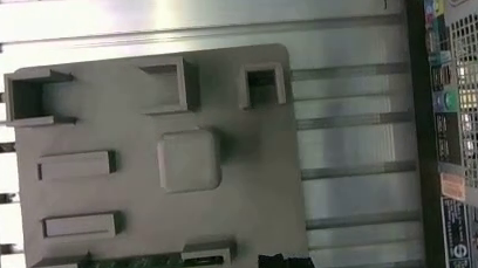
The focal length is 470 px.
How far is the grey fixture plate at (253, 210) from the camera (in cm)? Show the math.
Real size ≈ 21.6 cm
Opposite edges: (22, 202), (299, 175)
Size in the image = √((299 − 22)² + (202 − 175)²) = 278 px
Distance from the camera = focal length × real size ÷ size in the image = 470 × 21.6 ÷ 278 = 36.5 cm
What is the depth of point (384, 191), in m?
0.369
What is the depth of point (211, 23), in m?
0.372
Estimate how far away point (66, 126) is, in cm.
35.9
